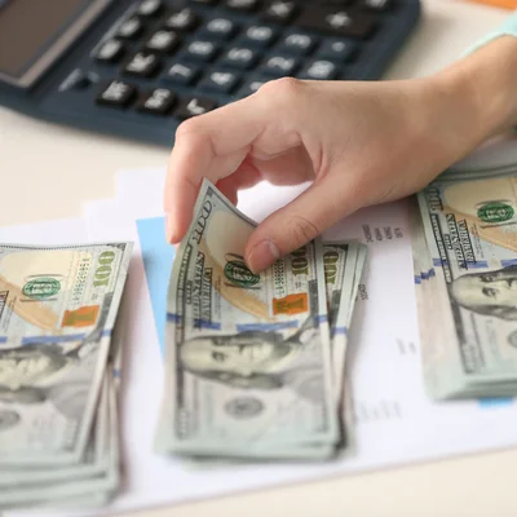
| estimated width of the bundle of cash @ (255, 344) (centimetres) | 7.4 |
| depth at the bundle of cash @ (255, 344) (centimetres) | 55.0 |
